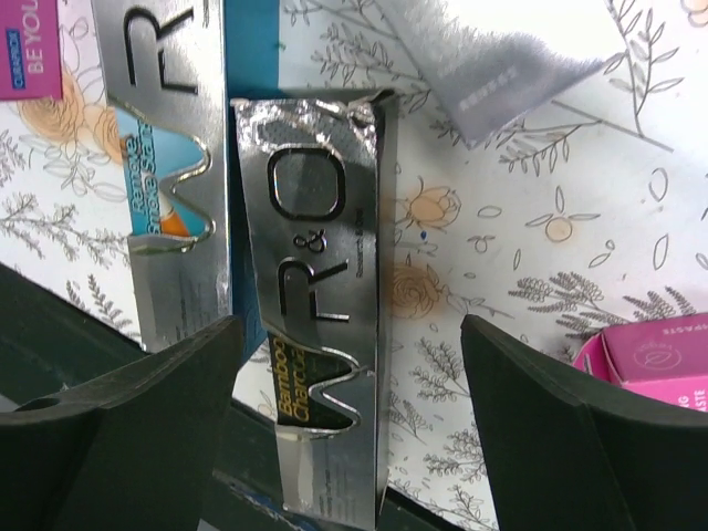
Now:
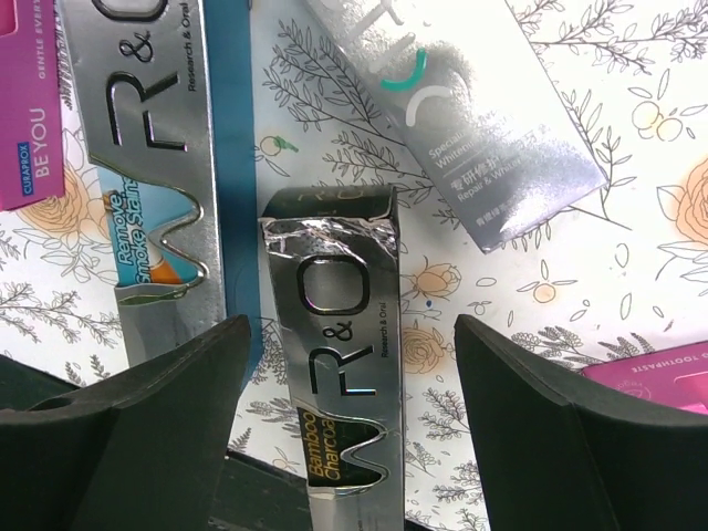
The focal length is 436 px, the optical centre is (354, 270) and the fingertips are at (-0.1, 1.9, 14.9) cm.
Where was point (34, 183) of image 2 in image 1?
[27, 77]
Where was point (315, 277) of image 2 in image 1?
[287, 172]
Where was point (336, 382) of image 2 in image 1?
[306, 303]
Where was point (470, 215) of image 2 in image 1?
[452, 96]
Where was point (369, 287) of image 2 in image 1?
[345, 188]
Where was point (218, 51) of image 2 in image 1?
out of view
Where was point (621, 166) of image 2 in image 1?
[663, 64]
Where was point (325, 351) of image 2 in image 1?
[296, 264]
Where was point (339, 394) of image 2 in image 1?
[308, 318]
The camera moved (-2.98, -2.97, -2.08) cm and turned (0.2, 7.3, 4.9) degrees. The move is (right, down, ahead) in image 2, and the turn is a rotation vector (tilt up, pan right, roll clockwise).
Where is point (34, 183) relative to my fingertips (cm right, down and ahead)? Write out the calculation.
In image 1: (27, 77)
Lens distortion: small
With the camera's turn undone = (27, 77) rotated by (-0.2, -7.3, -4.9) degrees = (-87, 91)
Shift in x = -87 − 34 = -121 px
Pixels from centre = -87 − 354 = -441 px
Depth = (focal length × move right − pixels from centre × move ahead) ÷ shift = (436 × (-2.98) − (-441) × (-2.08)) ÷ (-121) = (-1299.28 − 917.28) ÷ (-121) = -2216.56 ÷ (-121) = 18.3 cm
Right of the camera ≈ -13.6 cm
Down from the camera ≈ -3.7 cm
Offset = (right, down, depth) − fingertips = (-13.6, -3.7, 18.3) − (-0.1, 1.9, 14.9) = (-13.5, -5.6, 3.4) cm
Between the fingers? no
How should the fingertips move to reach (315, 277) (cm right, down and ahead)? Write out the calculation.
In image 1: (287, 172)
Lens distortion: small
With the camera's turn undone = (287, 172) rotated by (-0.2, -7.3, -4.9) degrees = (220, 179)
Shift in y = 179 − 277 = -98 px
Pixels from centre = 179 − 270 = -91 px
Depth = (focal length × move down − pixels from centre × move ahead) ÷ shift = (436 × (-2.97) − (-91) × (-2.08)) ÷ (-98) = (-1294.92 − 189.28) ÷ (-98) = -1484.2 ÷ (-98) = 15.1 cm
Right of the camera = (x − centre x) × depth ÷ focal length = (315 − 354) × 15.1 ÷ 436 = -1.4 cm
Down from the camera = (y − centre y) × depth ÷ focal length = (277 − 270) × 15.1 ÷ 436 = 0.2 cm
Offset = (right, down, depth) − fingertips = (-1.4, 0.2, 15.1) − (-0.1, 1.9, 14.9) = (-1.3, -1.7, 0.2) cm
Between the fingers? maybe
